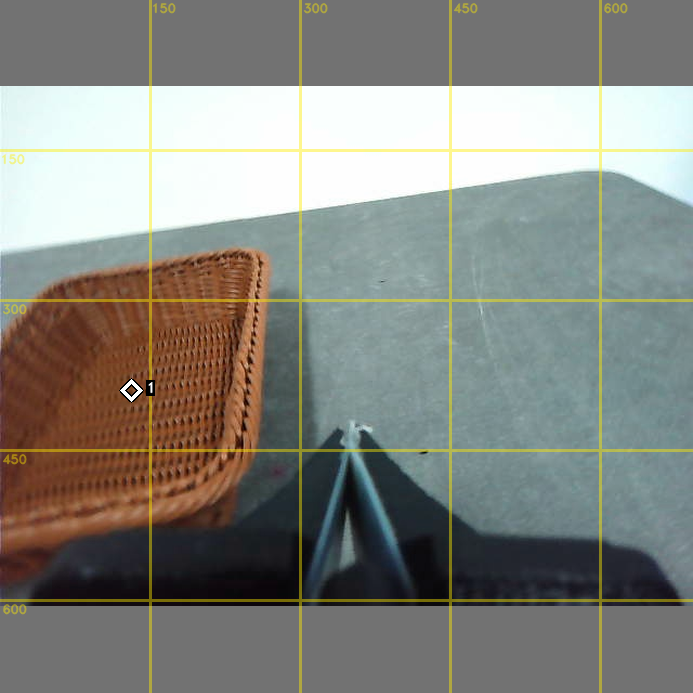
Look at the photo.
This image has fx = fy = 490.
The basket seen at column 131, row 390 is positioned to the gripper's left.
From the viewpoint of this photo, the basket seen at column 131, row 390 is 36.7 cm away.
